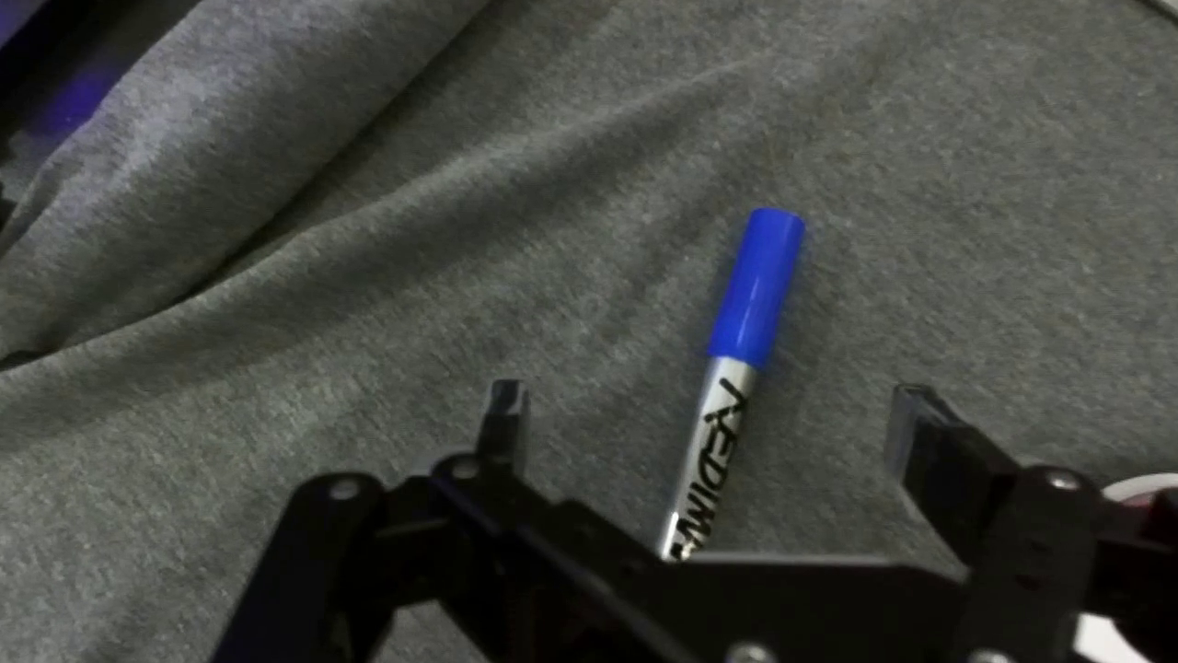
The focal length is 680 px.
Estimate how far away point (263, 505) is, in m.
0.20
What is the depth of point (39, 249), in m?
0.18
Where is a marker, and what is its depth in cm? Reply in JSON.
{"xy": [742, 332], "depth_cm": 18.7}
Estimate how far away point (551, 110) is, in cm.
21.1
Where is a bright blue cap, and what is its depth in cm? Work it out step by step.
Location: (758, 286)
Edge pixels: (737, 358), (779, 210)
Span in the image = √((779 − 737)² + (358 − 210)²) = 154 px
Real span ≈ 4.4 cm
Distance from the camera = focal length × real span / span in the image = 680 × 4.4 / 154 = 19.4 cm
